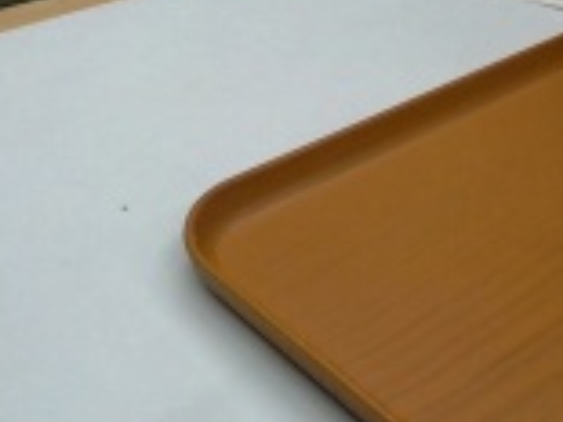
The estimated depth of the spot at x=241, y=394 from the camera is 0.209 meters.
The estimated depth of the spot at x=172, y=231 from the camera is 0.272 meters.
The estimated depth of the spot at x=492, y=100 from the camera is 0.335 meters.
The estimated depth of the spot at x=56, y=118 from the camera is 0.347 meters.
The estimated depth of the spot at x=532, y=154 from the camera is 0.299 meters.
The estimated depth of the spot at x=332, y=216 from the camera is 0.270 meters.
